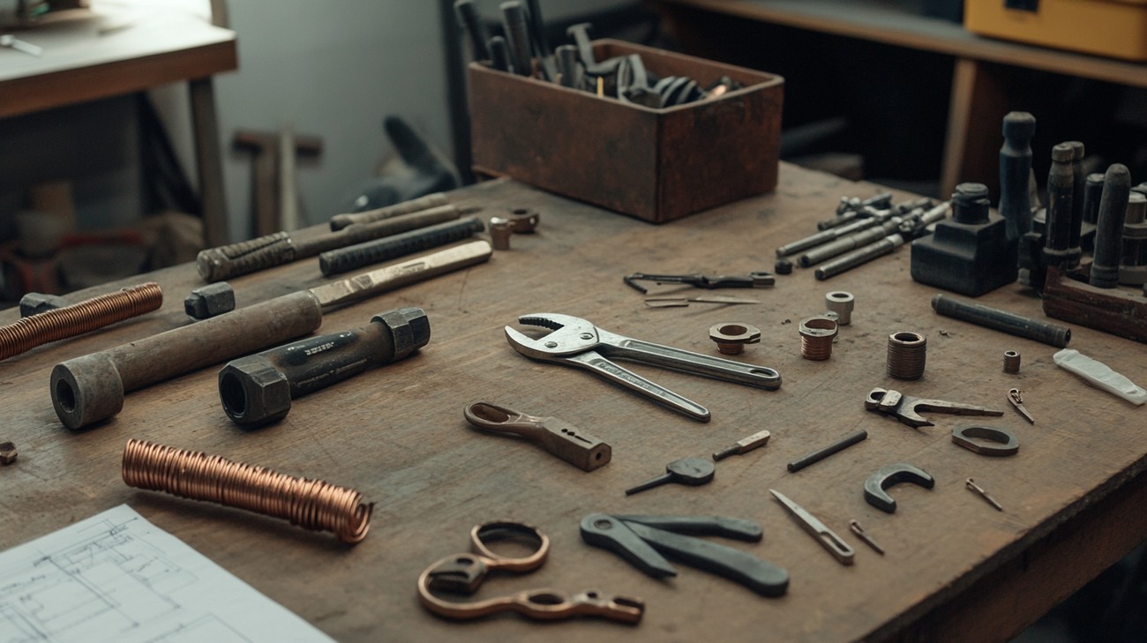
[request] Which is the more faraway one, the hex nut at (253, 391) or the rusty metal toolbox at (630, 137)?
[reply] the rusty metal toolbox
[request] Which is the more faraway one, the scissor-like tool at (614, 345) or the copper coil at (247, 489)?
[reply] the scissor-like tool
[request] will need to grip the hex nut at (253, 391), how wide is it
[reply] roughly 5 centimeters
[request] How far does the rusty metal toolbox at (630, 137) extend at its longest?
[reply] roughly 30 centimeters
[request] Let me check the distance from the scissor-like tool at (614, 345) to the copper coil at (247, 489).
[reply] roughly 34 centimeters
